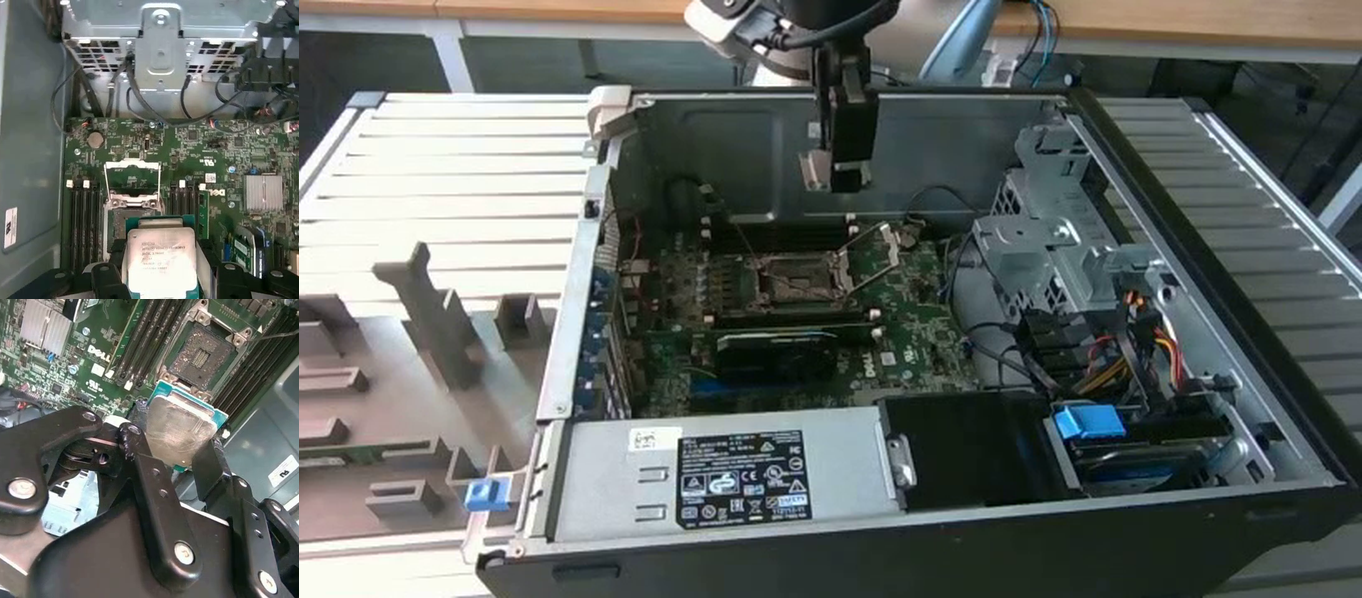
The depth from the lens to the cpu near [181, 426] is 14.3cm.
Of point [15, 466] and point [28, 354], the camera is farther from point [28, 354].
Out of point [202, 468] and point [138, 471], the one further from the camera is point [202, 468].
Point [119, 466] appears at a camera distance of 10.6cm.
